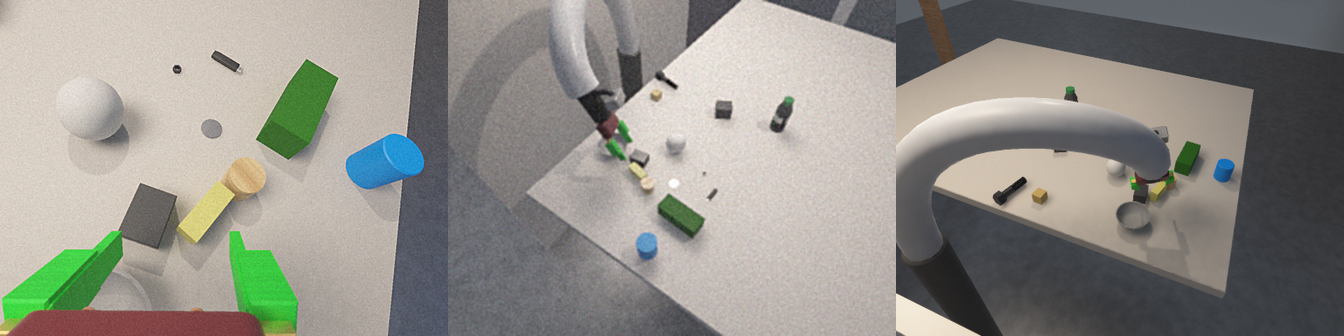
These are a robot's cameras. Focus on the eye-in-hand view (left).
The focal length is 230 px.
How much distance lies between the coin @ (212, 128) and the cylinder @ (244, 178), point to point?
8.0 centimetres
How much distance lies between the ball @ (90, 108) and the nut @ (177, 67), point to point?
13.8 centimetres
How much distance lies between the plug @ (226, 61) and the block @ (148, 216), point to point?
22.3 centimetres
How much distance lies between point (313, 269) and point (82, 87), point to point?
26.8 centimetres
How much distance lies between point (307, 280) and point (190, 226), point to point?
13.0 centimetres
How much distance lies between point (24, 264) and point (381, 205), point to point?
36.4 centimetres
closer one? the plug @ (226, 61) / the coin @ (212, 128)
The coin, by the look of it.
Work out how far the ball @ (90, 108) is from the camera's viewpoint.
Around 17.4 centimetres.
